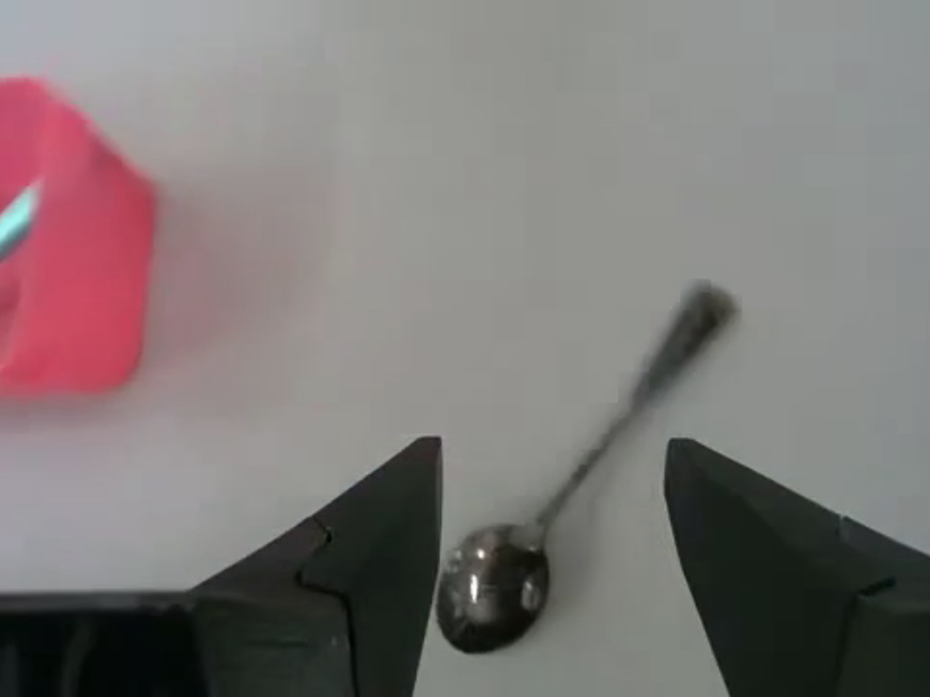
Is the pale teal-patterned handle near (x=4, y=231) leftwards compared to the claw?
Yes.
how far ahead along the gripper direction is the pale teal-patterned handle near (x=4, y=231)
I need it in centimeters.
Still 18.3 centimeters.
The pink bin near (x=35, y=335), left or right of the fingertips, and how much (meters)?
From here, 0.180 meters to the left.
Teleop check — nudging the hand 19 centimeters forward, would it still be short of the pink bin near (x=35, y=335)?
No.
